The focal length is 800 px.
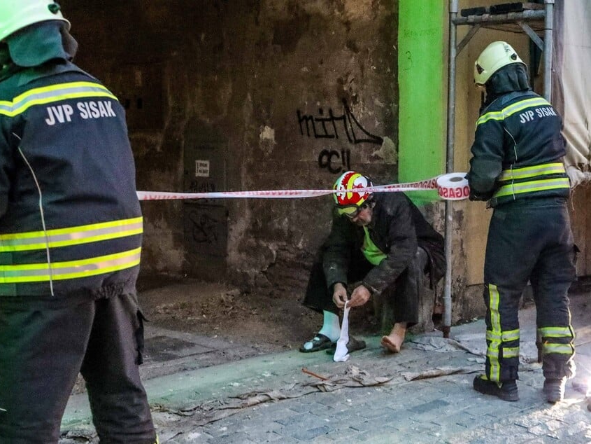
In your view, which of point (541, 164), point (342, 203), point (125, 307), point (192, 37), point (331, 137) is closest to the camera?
point (125, 307)

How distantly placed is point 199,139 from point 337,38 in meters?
2.06

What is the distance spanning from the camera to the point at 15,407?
271 centimetres

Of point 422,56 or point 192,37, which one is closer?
point 422,56

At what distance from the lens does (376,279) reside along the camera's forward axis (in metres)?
5.45

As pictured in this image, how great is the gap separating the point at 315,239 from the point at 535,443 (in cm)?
339

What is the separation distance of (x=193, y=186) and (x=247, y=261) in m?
1.09

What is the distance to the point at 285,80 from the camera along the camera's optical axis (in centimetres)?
712

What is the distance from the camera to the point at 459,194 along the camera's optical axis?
5239 millimetres

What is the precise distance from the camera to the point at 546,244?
4594 mm

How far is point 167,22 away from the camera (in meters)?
8.17

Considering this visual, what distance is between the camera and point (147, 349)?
6.10m

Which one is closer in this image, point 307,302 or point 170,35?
point 307,302

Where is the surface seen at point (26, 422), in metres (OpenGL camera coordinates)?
(-0.90, -0.67, -2.70)

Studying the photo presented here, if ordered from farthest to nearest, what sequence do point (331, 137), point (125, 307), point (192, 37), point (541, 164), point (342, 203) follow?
point (192, 37) → point (331, 137) → point (342, 203) → point (541, 164) → point (125, 307)

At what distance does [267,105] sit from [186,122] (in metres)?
1.22

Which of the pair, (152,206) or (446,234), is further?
(152,206)

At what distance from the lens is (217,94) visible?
781 centimetres

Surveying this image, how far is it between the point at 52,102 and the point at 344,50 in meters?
4.17

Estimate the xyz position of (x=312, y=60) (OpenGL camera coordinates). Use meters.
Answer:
(0.14, 1.39, -6.88)

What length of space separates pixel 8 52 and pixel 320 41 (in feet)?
14.0

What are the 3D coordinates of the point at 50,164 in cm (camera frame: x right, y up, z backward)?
(-82, 19, -269)

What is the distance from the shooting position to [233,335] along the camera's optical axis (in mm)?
6549
